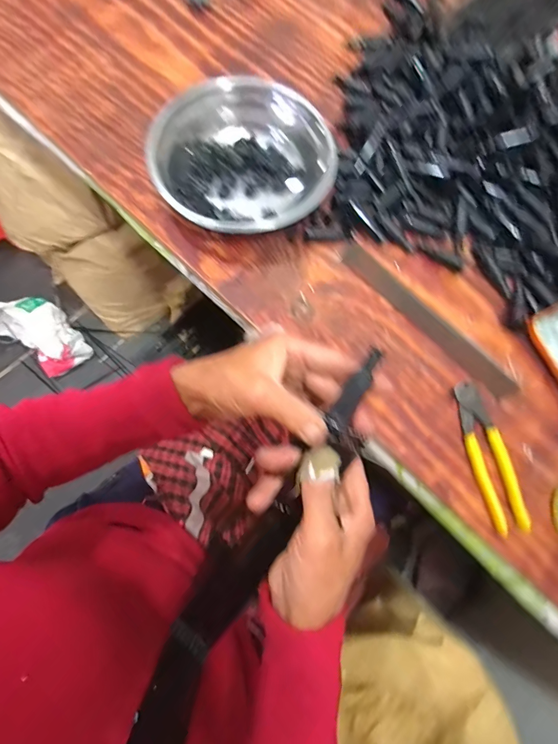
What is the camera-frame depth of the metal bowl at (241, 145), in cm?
48.8
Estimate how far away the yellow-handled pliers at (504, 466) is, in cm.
43.1
